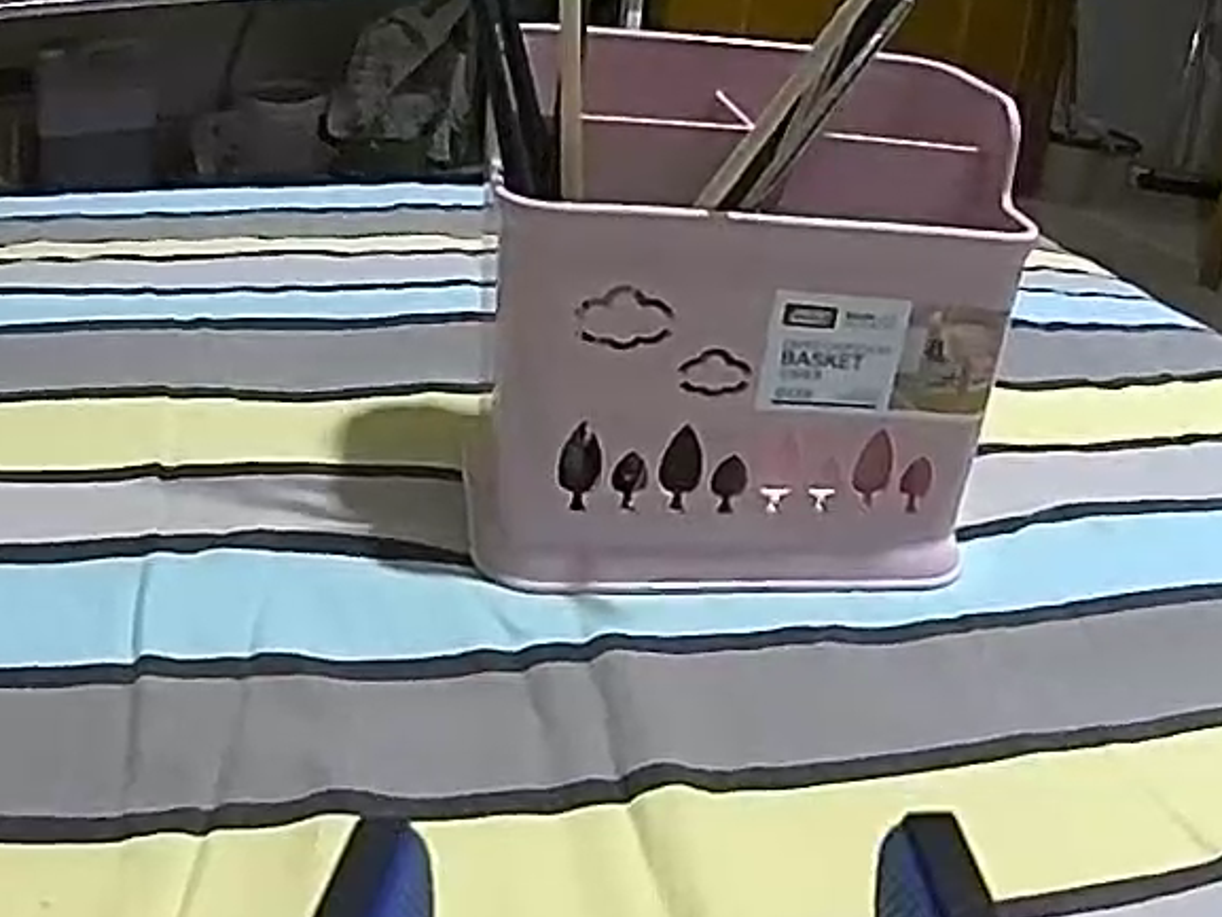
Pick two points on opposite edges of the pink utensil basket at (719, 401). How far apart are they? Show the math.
True size ≈ 13.8 cm
Edge pixels: (497, 301), (1003, 345)
Apparent size = sqrt((1003 - 497)^2 + (345 - 301)^2) = 508 px
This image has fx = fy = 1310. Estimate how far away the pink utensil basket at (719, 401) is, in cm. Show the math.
Distance from the camera = focal length * true size / apparent size = 1310 * 13.8 / 508 = 35.6 cm
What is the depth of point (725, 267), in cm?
32.3
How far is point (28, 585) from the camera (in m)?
0.324
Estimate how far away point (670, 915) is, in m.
0.260
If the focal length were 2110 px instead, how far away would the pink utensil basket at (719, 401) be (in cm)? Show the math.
Distance from the camera = focal length * true size / apparent size = 2110 * 13.8 / 508 = 57.3 cm
